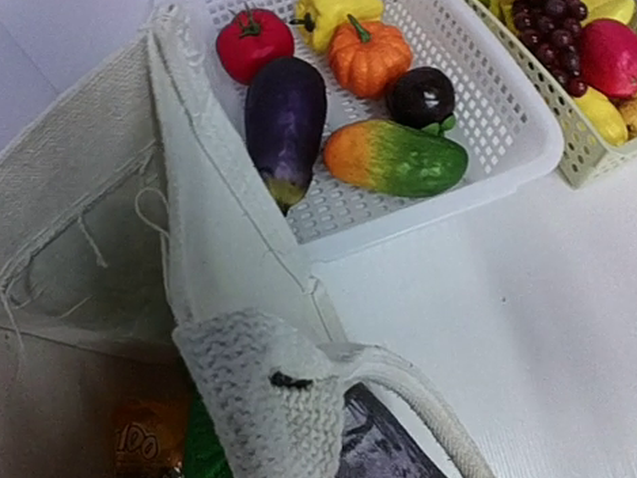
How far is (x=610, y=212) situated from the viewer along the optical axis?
38.5 centimetres

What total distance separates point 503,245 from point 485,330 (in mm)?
78

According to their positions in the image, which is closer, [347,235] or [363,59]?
[347,235]

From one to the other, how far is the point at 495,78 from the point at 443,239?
144 millimetres

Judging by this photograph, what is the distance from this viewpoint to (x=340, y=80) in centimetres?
43.4

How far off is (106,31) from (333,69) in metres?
0.25

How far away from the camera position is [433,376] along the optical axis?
13.72 inches

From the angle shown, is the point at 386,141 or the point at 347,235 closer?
the point at 347,235

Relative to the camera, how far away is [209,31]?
455mm

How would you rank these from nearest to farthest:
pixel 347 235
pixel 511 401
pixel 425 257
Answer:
1. pixel 347 235
2. pixel 511 401
3. pixel 425 257

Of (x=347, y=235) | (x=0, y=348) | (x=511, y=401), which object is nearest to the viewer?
(x=0, y=348)

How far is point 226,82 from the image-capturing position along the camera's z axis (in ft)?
1.45

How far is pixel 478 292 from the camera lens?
371mm

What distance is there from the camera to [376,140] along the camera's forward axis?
0.37 m

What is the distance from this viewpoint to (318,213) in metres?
0.39

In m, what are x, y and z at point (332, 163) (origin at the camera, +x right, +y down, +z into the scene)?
(0.012, -0.063, 0.384)

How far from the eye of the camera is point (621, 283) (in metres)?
0.36

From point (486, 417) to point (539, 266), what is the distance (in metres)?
0.14

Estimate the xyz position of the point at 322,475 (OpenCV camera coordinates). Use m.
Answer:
(0.001, 0.041, 0.074)

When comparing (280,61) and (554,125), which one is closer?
(554,125)

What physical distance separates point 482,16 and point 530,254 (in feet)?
0.76

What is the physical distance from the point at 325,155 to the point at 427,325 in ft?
0.54

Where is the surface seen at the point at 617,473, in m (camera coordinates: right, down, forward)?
(0.252, 0.190, 0.296)
